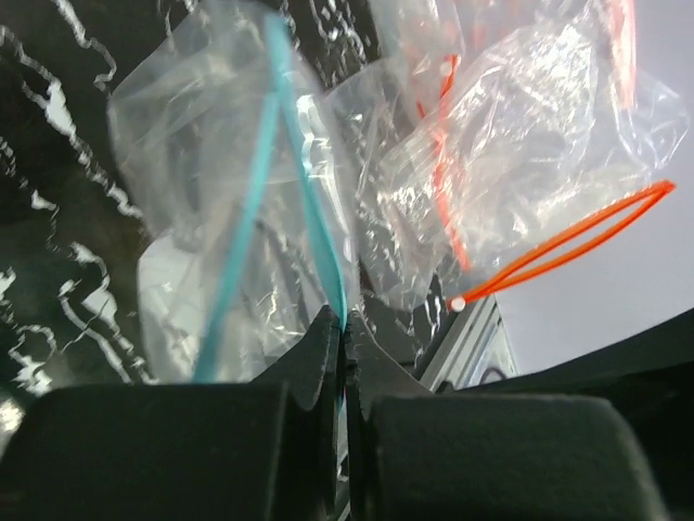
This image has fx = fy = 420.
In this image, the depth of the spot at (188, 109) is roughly 29cm.
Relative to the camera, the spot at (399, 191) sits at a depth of 47cm.
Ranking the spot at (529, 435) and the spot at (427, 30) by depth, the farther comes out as the spot at (427, 30).
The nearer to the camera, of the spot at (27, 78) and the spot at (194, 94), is the spot at (27, 78).
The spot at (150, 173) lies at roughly 27cm from the camera.
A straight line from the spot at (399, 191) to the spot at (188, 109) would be 25cm long.
